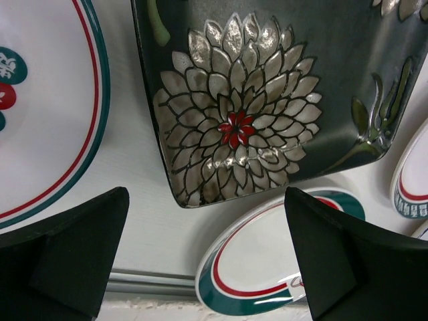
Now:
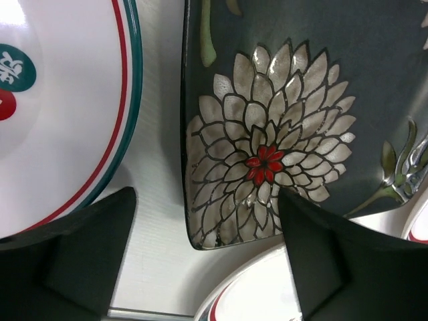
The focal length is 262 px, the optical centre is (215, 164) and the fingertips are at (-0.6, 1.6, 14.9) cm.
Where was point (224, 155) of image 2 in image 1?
[195, 123]
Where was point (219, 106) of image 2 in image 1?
[182, 79]
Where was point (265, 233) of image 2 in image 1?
[246, 191]
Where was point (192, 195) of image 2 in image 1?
[170, 159]
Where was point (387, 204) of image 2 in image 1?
[364, 158]
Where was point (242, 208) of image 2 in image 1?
[222, 170]
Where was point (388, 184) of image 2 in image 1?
[364, 140]
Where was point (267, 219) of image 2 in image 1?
[246, 179]
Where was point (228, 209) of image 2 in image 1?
[208, 172]
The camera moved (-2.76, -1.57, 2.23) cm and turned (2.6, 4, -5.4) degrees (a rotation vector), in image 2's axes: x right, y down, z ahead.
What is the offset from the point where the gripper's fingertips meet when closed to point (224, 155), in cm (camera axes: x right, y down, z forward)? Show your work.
Match in image 1: (195, 123)
Lens distortion: small
Without the rotation = (195, 123) rotated by (-2.6, -4, 5.4) degrees = (180, 132)
Parallax in x = 180 - 224 = -44 px
Pixels from centre = 180 - 215 = -35 px
Depth = (focal length · move right - pixels from centre · move ahead) / parallax = (262 · (-2.76) - (-35) · 2.23) / (-44) = (-723.12 - (-78.05)) / (-44) = -645.07 / (-44) = 14.7 cm
Right of the camera = (x - centre x) · depth / focal length = (224 - 215) · 14.7 / 262 = 0.5 cm
Down from the camera = (y - centre y) · depth / focal length = (155 - 164) · 14.7 / 262 = -0.5 cm
Offset = (right, down, depth) - fingertips = (0.5, -0.5, 14.7) - (-0.6, 1.6, 14.9) = (1.1, -2.1, -0.2) cm
Between the fingers? maybe
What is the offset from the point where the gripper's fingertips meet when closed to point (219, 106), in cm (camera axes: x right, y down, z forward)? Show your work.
Match in image 1: (182, 79)
Lens distortion: small
Without the rotation = (182, 79) rotated by (-2.6, -4, 5.4) degrees = (171, 88)
Parallax in x = 171 - 219 = -48 px
Pixels from centre = 171 - 215 = -44 px
Depth = (focal length · move right - pixels from centre · move ahead) / parallax = (262 · (-2.76) - (-44) · 2.23) / (-48) = (-723.12 - (-98.12)) / (-48) = -625 / (-48) = 13.0 cm
Right of the camera = (x - centre x) · depth / focal length = (219 - 215) · 13.0 / 262 = 0.2 cm
Down from the camera = (y - centre y) · depth / focal length = (106 - 164) · 13.0 / 262 = -2.9 cm
Offset = (right, down, depth) - fingertips = (0.2, -2.9, 13.0) - (-0.6, 1.6, 14.9) = (0.8, -4.5, -1.9) cm
Between the fingers? no
